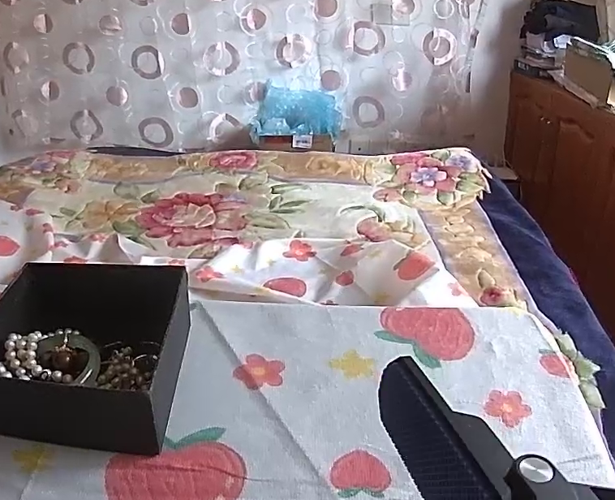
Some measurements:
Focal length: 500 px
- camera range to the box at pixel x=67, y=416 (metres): 0.25
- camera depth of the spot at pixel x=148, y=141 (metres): 2.13
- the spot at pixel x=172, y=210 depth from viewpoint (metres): 1.20
